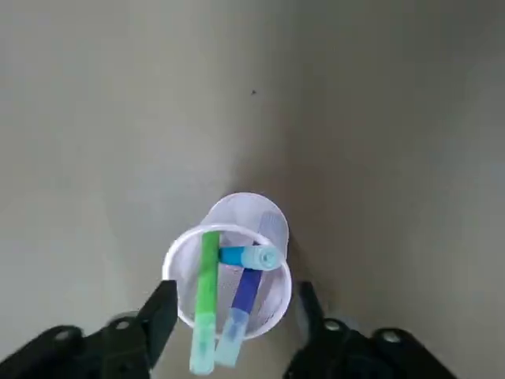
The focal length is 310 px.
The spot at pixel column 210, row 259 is 62mm above the tabletop.
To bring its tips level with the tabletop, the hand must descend 141mm.
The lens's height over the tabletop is 276mm.
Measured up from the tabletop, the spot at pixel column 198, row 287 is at 79mm.
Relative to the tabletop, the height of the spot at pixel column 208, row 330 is 108mm.
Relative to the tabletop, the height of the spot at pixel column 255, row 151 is 0mm.
